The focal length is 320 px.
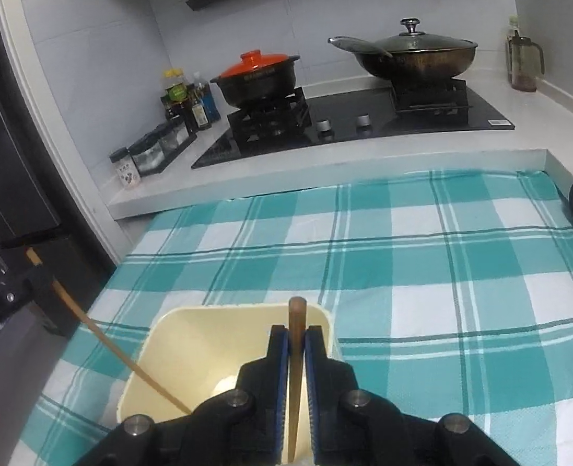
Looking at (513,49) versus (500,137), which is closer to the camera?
(500,137)

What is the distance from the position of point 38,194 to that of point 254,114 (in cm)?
67.3

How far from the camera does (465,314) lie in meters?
0.316

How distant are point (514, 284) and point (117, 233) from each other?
886 mm

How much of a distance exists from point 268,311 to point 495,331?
248mm

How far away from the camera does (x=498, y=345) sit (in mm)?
270

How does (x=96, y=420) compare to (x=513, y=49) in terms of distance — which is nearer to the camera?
(x=96, y=420)

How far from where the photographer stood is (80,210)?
709 millimetres

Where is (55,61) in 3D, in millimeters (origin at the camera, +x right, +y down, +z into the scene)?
(-588, -444, 570)

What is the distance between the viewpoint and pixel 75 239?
0.792m

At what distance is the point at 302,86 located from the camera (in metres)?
1.042

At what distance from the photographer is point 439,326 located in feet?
1.037

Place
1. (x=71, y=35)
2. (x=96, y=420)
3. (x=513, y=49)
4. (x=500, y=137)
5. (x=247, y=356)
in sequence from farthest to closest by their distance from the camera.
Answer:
(x=513, y=49) > (x=71, y=35) > (x=500, y=137) > (x=96, y=420) > (x=247, y=356)

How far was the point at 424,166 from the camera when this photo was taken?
0.530 meters

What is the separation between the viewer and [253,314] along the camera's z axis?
254 millimetres

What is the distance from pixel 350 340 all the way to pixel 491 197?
34.3 cm

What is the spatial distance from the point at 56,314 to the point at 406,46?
1.757 m

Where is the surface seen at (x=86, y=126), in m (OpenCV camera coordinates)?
(-0.526, -0.286, 0.697)

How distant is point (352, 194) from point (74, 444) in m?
0.600

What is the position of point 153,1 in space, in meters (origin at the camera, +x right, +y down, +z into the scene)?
(-0.497, -0.870, 0.893)

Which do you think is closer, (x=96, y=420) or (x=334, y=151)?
(x=96, y=420)

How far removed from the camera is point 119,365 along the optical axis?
0.390 m

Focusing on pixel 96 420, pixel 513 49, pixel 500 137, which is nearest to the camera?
pixel 96 420
